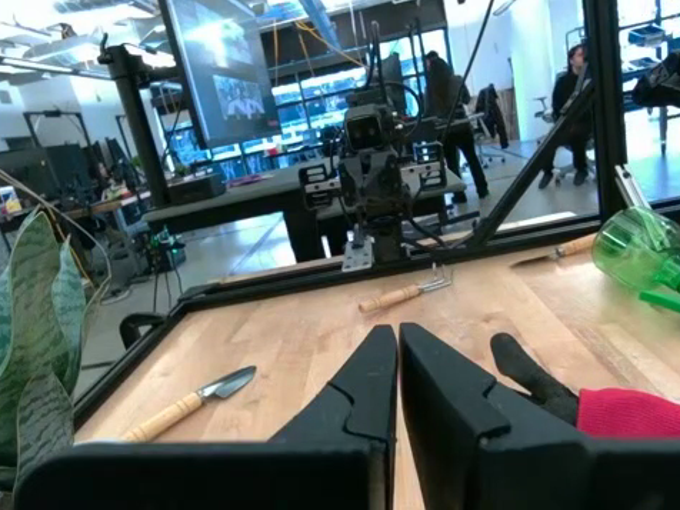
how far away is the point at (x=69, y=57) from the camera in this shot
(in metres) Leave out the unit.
5.01
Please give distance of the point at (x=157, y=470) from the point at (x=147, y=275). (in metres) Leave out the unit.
5.45
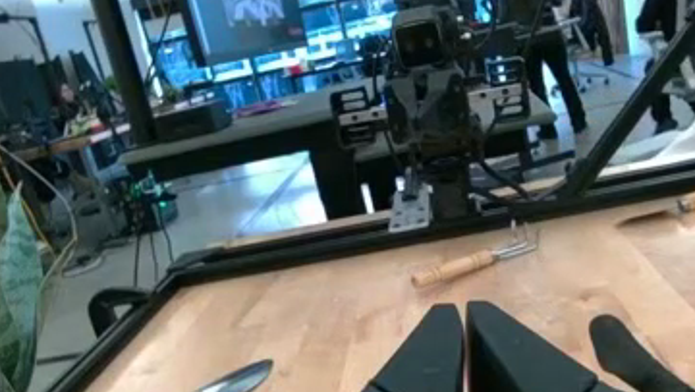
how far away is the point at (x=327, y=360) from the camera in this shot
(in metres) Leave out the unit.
0.53
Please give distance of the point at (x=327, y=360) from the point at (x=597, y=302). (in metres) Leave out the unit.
0.23
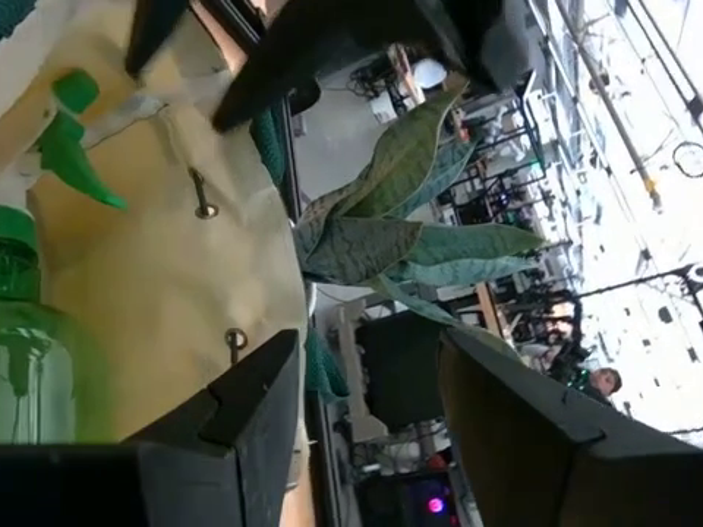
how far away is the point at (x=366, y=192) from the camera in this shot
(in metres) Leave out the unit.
0.29
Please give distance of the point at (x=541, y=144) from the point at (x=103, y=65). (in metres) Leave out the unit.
5.10
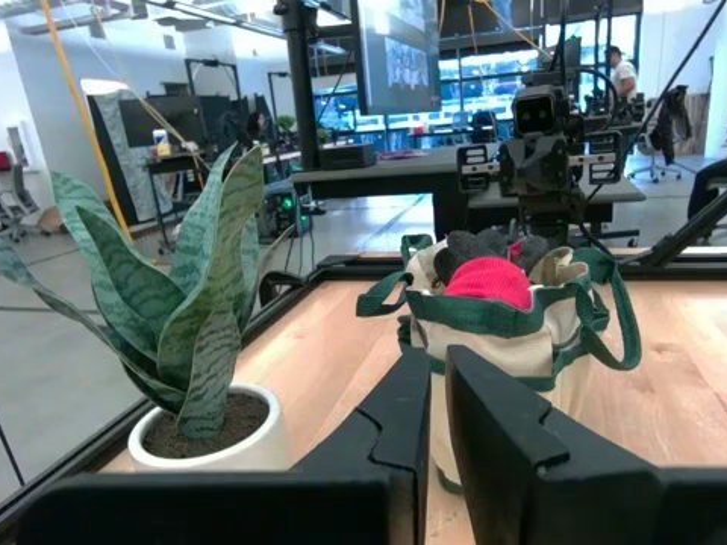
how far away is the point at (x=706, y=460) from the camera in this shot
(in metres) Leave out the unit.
0.33
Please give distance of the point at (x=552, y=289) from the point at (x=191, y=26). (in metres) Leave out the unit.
5.94
